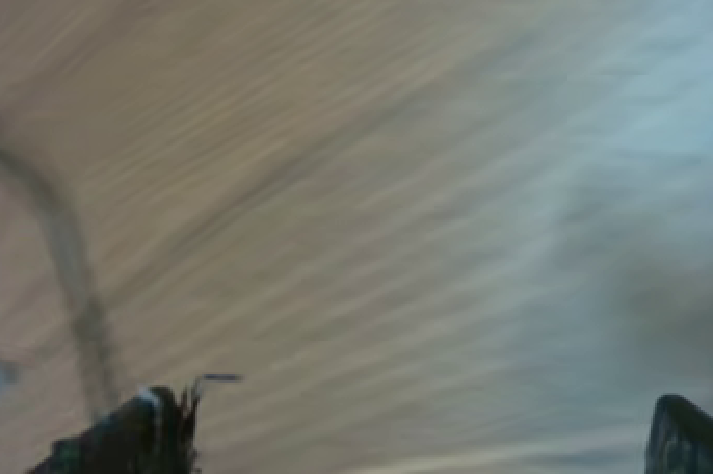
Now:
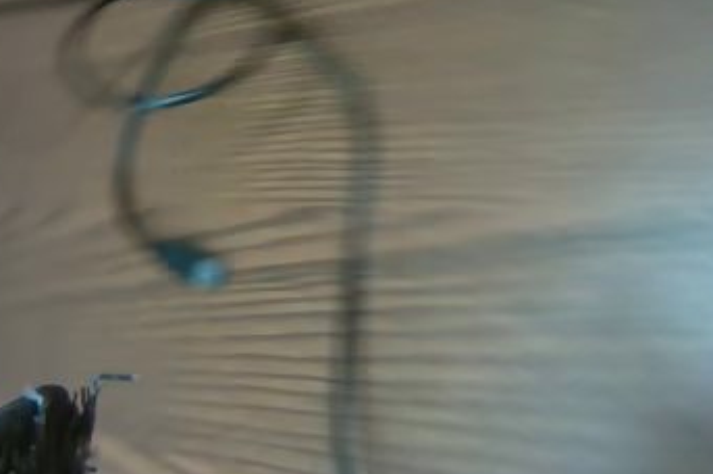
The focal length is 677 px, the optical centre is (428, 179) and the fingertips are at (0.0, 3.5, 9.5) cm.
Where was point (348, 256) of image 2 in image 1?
[75, 313]
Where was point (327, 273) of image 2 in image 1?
[70, 330]
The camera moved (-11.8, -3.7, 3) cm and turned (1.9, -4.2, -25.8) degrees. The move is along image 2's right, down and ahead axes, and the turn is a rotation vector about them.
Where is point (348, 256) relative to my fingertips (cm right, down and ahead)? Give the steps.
Match in image 1: (75, 313)
Lens distortion: small
Corrected for the turn = (75, 313) rotated by (-1.9, 4.2, 25.8) degrees = (107, 179)
Shift in x = 107 - 348 = -241 px
Pixels from centre = 107 - 428 = -321 px
Depth = (focal length × move right - pixels from centre × move ahead) / shift = (677 × (-11.8) - (-321) × 3) / (-241) = (-7988.6 - (-963)) / (-241) = -7025.6 / (-241) = 29.2 cm
Right of the camera = (x - centre x) × depth / focal length = (348 - 428) × 29.2 / 677 = -3.5 cm
Down from the camera = (y - centre y) × depth / focal length = (256 - 179) × 29.2 / 677 = 3.3 cm
From the fingertips = (right, down, depth) - fingertips = (-3.5, 3.3, 29.2) - (0.0, 3.5, 9.5) = (-3.5, -0.2, 19.7) cm
Would closing now pinch that exact spot? no
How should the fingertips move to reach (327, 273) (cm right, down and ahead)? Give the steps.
Match in image 1: (70, 330)
Lens distortion: small
Corrected for the turn = (70, 330) rotated by (-1.9, 4.2, 25.8) degrees = (95, 192)
Shift in x = 95 - 327 = -232 px
Pixels from centre = 95 - 428 = -333 px
Depth = (focal length × move right - pixels from centre × move ahead) / shift = (677 × (-11.8) - (-333) × 3) / (-232) = (-7988.6 - (-999)) / (-232) = -6989.6 / (-232) = 30.1 cm
Right of the camera = (x - centre x) × depth / focal length = (327 - 428) × 30.1 / 677 = -4.5 cm
Down from the camera = (y - centre y) × depth / focal length = (273 - 179) × 30.1 / 677 = 4.2 cm
From the fingertips = (right, down, depth) - fingertips = (-4.5, 4.2, 30.1) - (0.0, 3.5, 9.5) = (-4.5, 0.7, 20.6) cm
Would closing now pinch that exact spot? no
